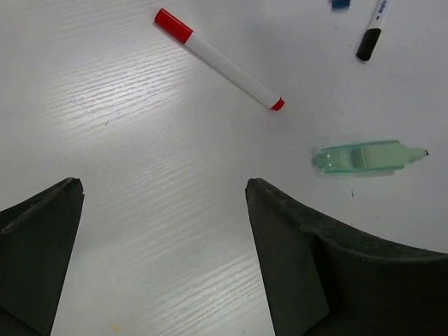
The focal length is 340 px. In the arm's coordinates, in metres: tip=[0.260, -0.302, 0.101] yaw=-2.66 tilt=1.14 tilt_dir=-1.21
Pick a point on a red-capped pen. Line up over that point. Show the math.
Red-capped pen: at (225, 65)
Spot straight below the gripper: (134, 200)
Gap right in the picture ≈ 0.070 m
Gap up in the picture ≈ 0.108 m
Picture right, in the arm's axes = (cos(yaw), sin(yaw)) = (cos(-2.66), sin(-2.66)) = (-0.886, -0.463)
Picture up, in the arm's axes = (-sin(yaw), cos(yaw)) = (0.463, -0.886)
Move = gap right · picture right + gap up · picture up = 0.070 · (-0.886, -0.463) + 0.108 · (0.463, -0.886) = (-0.012, -0.128) m
Goal = tip + move = (0.260, -0.302) + (-0.012, -0.128) = (0.248, -0.430) m
Length of the move = √((-0.012)² + (-0.128)²) = 0.129 m
Lined up before moving (within 0.02 m)? 0.129 ≥ 0.02, so no
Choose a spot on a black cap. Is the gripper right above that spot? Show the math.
Black cap: at (368, 45)
Spot straight below the gripper: (134, 200)
Gap right in the picture ≈ 0.211 m
Gap up in the picture ≈ 0.144 m
Picture right, in the arm's axes = (cos(yaw), sin(yaw)) = (cos(-2.66), sin(-2.66)) = (-0.886, -0.463)
Picture up, in the arm's axes = (-sin(yaw), cos(yaw)) = (0.463, -0.886)
Move = gap right · picture right + gap up · picture up = 0.211 · (-0.886, -0.463) + 0.144 · (0.463, -0.886) = (-0.120, -0.225) m
Goal = tip + move = (0.260, -0.302) + (-0.120, -0.225) = (0.140, -0.527) m
Length of the move = √((-0.120)² + (-0.225)²) = 0.255 m
Lined up (within 0.02 m)? 0.255 ≥ 0.02, so no
